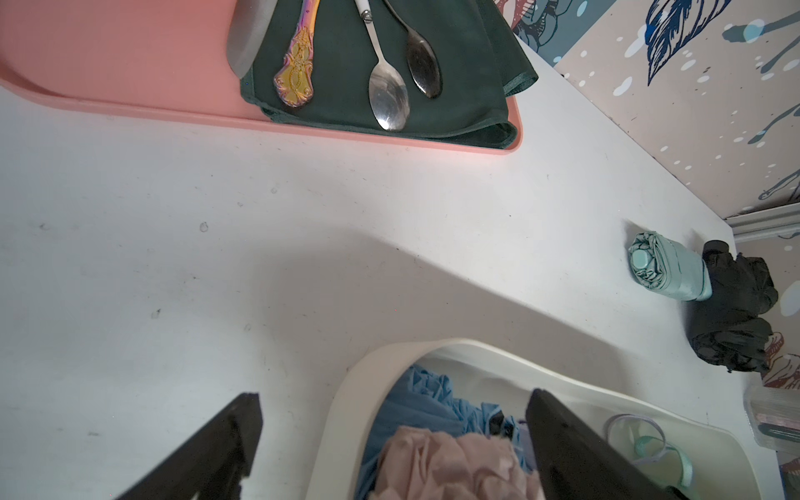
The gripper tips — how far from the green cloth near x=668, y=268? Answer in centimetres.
Something like 39.7 cm.

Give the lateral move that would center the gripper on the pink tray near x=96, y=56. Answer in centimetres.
Probably 16.5 cm to the left.

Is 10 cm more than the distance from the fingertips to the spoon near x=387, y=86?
No.

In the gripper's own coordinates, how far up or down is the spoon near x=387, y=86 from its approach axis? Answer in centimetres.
It's 9.3 cm up in the gripper's frame.

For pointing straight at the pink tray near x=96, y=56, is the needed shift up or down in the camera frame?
Up in the wrist-cam view.

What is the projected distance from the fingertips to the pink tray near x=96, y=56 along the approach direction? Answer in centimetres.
Around 11.9 cm to go.

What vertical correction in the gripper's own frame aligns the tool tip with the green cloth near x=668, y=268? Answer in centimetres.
Move 8.3 cm down.

